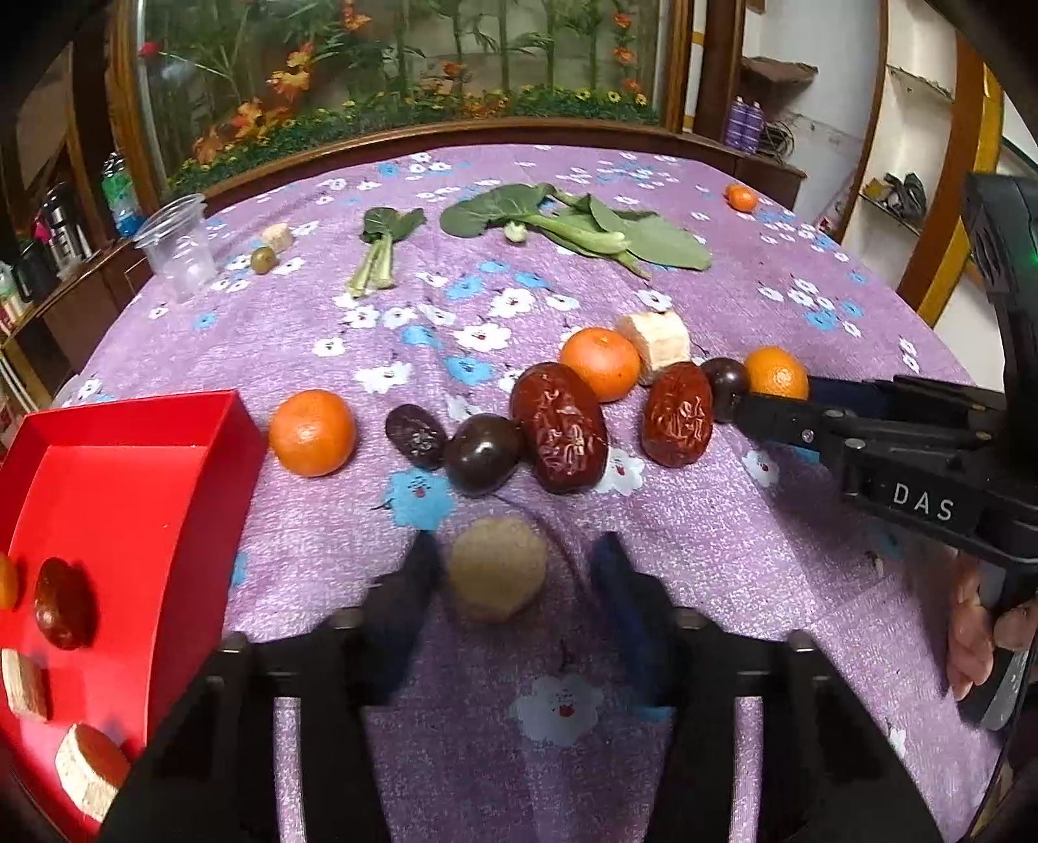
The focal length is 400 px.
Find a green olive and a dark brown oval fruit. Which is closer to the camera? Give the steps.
Green olive: pixel (265, 259), depth ≈ 25.2 cm
Dark brown oval fruit: pixel (556, 411), depth ≈ 13.4 cm
Compare the depths: 13.4 < 25.2
Closer: dark brown oval fruit
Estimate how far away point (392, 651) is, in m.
0.078
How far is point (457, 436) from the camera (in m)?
0.131
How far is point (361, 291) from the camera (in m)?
0.222
